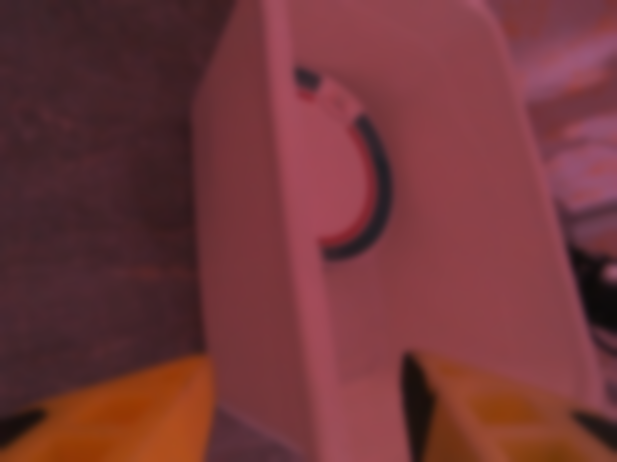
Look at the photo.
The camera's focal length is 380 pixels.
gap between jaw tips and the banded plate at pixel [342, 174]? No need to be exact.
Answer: about 289 mm
